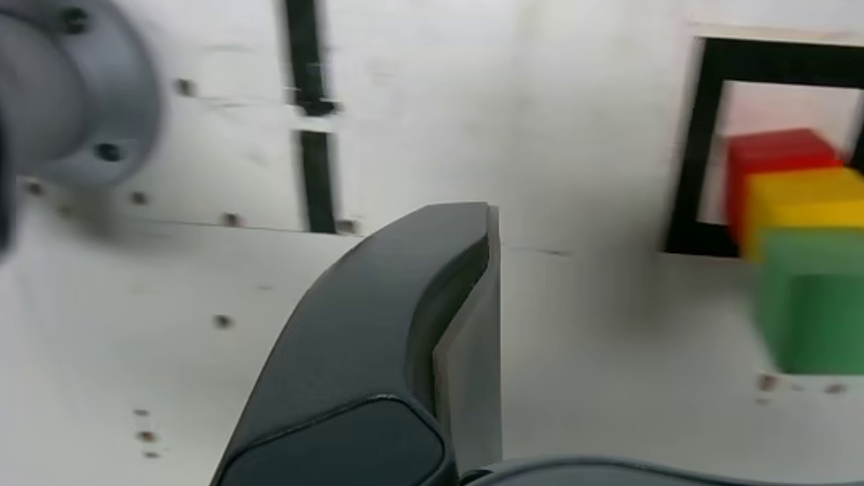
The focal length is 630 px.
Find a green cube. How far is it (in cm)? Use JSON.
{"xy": [834, 288], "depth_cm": 20.8}
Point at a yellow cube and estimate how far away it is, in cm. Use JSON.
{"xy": [821, 199], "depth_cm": 23.8}
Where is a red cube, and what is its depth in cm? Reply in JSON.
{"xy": [780, 150], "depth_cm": 27.1}
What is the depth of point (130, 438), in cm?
42.1
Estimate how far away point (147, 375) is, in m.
0.395
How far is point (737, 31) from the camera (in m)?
0.277
